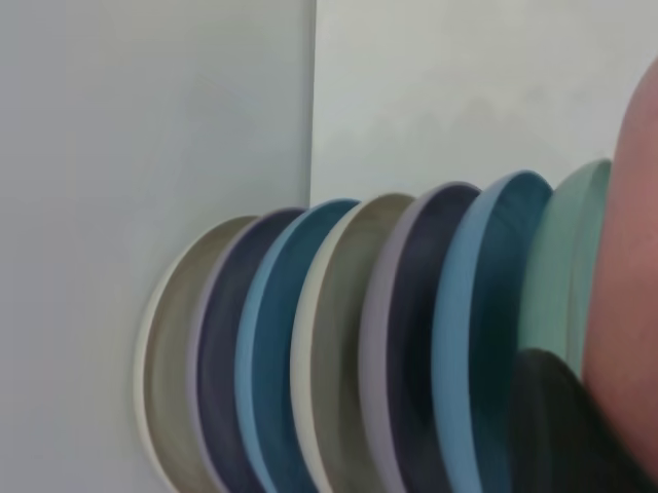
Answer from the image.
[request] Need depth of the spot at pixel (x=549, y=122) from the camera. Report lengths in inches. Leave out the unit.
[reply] 15.4
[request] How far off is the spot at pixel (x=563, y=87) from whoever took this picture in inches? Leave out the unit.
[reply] 15.2
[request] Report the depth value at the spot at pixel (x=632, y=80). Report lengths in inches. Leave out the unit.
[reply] 14.1
